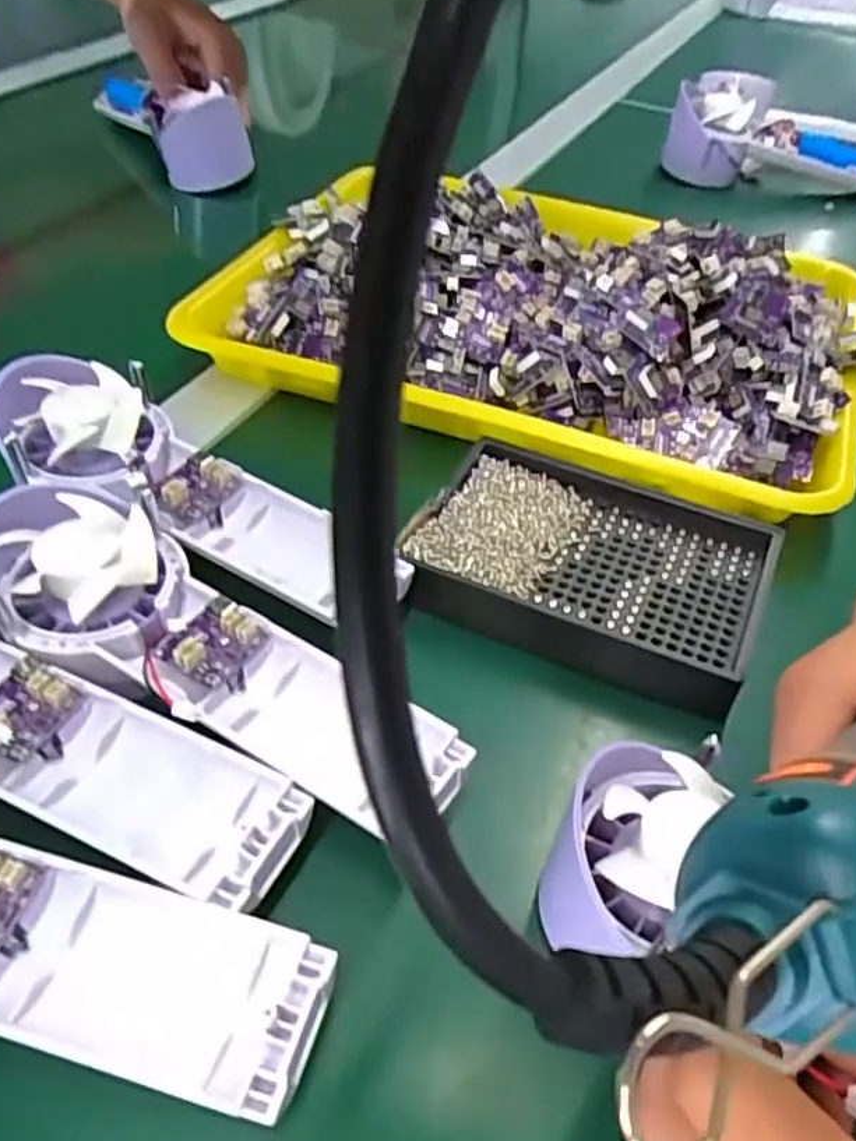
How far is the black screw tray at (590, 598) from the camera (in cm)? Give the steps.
Endpoints: (407, 524), (756, 629)
Real size ≈ 14.9 cm
Apparent size = sqrt((756 - 407)^2 + (629 - 524)^2) = 364 px
Focal length ≈ 780 px
Depth = focal length * real size / apparent size = 780 * 14.9 / 364 = 31.9 cm
